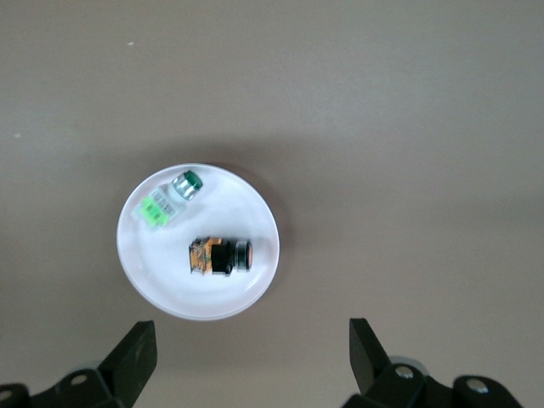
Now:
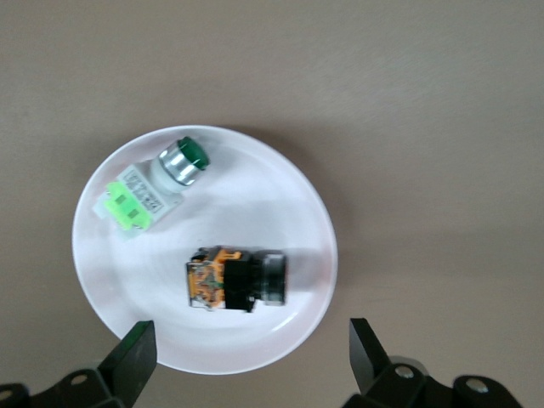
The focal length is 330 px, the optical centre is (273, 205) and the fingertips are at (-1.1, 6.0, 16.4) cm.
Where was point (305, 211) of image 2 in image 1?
[261, 214]
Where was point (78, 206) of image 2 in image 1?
[122, 212]
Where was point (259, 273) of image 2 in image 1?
[233, 252]
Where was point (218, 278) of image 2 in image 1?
[208, 255]
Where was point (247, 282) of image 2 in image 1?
[226, 257]
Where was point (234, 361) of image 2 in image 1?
[219, 310]
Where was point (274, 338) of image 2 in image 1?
[244, 294]
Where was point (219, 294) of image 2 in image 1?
[209, 265]
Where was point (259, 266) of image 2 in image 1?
[233, 248]
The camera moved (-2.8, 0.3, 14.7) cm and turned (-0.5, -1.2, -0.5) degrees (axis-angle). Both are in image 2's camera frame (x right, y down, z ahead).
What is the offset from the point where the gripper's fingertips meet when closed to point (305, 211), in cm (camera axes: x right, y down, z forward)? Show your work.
Match in image 1: (261, 214)
Lens distortion: small
Corrected for the turn = (261, 214) rotated by (0.5, 1.2, 0.5) degrees = (268, 211)
Disparity in x = 268 − 305 = -37 px
Pixels from centre = 268 − 273 = -5 px
Depth = (focal length × move right − pixels from centre × move ahead) / disparity = (330 × (-2.8) − (-5) × 14.7) / (-37) = (-924 − (-73.5)) / (-37) = -850.5 / (-37) = 23.0 cm
Right of the camera = (x − centre x) × depth / focal length = (305 − 273) × 23.0 / 330 = 2.2 cm
Down from the camera = (y − centre y) × depth / focal length = (211 − 205) × 23.0 / 330 = 0.4 cm
Offset = (right, down, depth) − fingertips = (2.2, 0.4, 23.0) − (-1.1, 6.0, 16.4) = (3.3, -5.6, 6.6) cm
Is that point where the fingertips would close? no
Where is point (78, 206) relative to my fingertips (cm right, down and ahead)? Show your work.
Match in image 1: (122, 212)
Lens distortion: small
Corrected for the turn = (122, 212) rotated by (0.5, 1.2, 0.5) degrees = (130, 208)
Disparity in x = 130 − 78 = 52 px
Pixels from centre = 130 − 273 = -143 px
Depth = (focal length × move right − pixels from centre × move ahead) / disparity = (330 × (-2.8) − (-143) × 14.7) / 52 = (-924 − (-2102.1)) / 52 = 1178.1 / 52 = 22.7 cm
Right of the camera ≈ -13.6 cm
Down from the camera ≈ 0.1 cm
Offset = (right, down, depth) − fingertips = (-13.6, 0.1, 22.7) − (-1.1, 6.0, 16.4) = (-12.5, -5.9, 6.3) cm
Is that point where the fingertips would close? no
